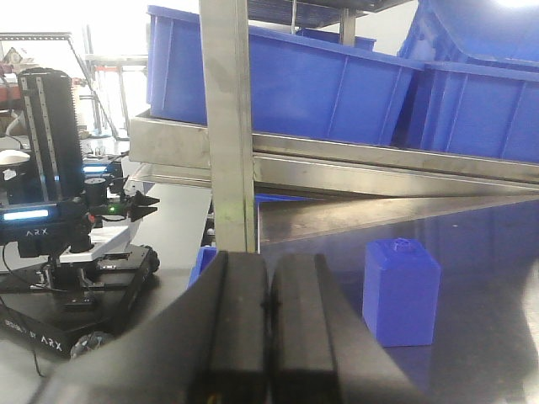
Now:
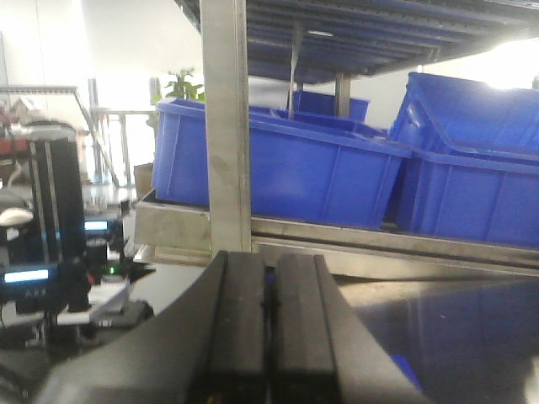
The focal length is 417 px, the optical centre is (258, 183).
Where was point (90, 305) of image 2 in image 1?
[92, 245]
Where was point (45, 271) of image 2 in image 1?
[45, 210]
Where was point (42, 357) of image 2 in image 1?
[48, 299]
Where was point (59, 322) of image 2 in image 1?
[62, 261]
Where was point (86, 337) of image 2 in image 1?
[91, 281]
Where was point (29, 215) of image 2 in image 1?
[26, 156]
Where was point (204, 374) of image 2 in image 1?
on the gripper
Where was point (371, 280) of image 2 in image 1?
[379, 196]
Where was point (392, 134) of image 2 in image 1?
[403, 54]
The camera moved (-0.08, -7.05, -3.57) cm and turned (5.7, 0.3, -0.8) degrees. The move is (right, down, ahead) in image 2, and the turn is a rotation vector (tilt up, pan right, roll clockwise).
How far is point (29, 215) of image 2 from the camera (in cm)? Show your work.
Same point in image 1: (26, 156)
Lens distortion: small
Corrected for the turn = (26, 156) rotated by (-5.7, -0.3, 0.8) degrees = (24, 194)
Parallax in y = 194 - 215 = -21 px
Pixels from centre = 194 - 183 = 11 px
Depth = (focal length * move down - pixels from centre * move ahead) / parallax = (417 * (-7.05) - 11 * (-3.57)) / (-21) = (-2939.85 - (-39.27)) / (-21) = -2900.58 / (-21) = 138.1 cm
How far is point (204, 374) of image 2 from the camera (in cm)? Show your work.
Same point in image 1: it moves with the camera, so can't triangulate
Depth ≈ 6.8 cm
